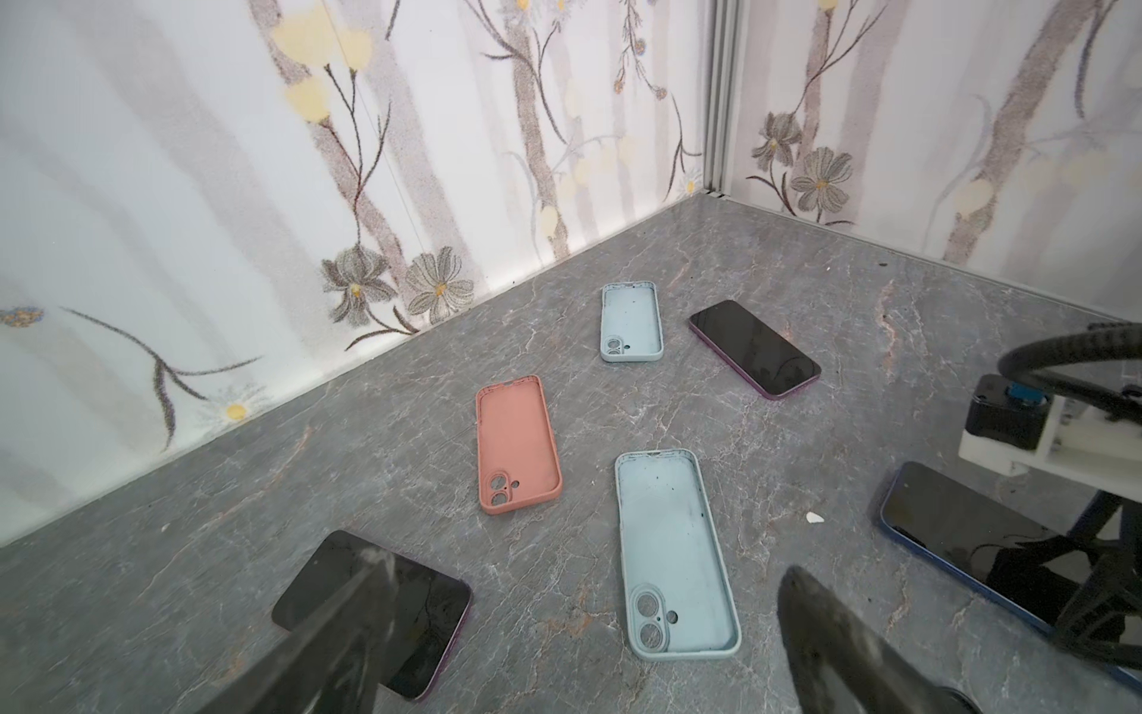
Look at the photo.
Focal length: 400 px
[request] Should the operator aim the camera further left or right to frame the phone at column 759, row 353 in the middle?
[reply] right
[request] Which vertical rule-of-thirds line is the phone farther from: right or left?
[reply] left
